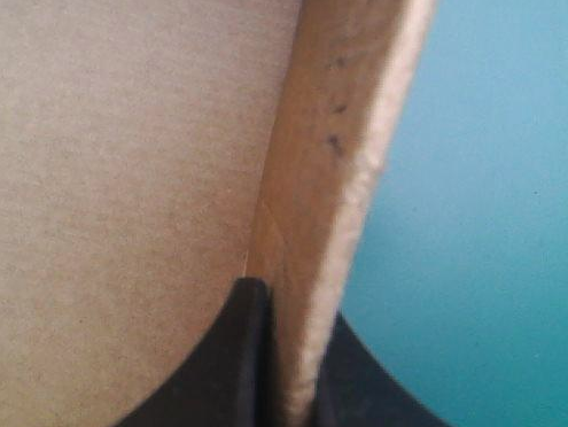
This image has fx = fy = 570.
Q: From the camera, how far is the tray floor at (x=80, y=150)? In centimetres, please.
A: 17.7
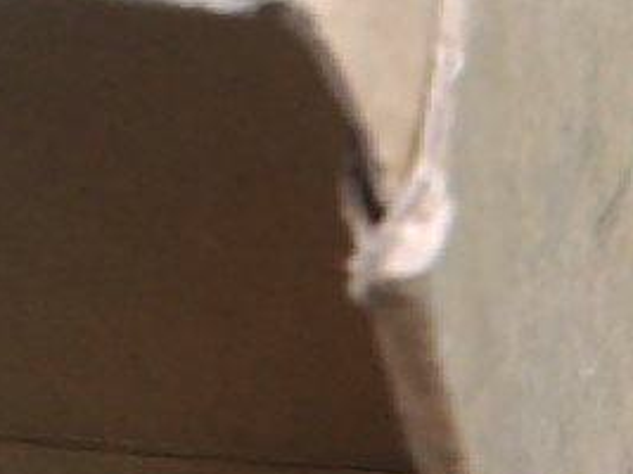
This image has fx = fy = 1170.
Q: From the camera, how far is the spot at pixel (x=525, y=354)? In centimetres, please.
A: 10.2
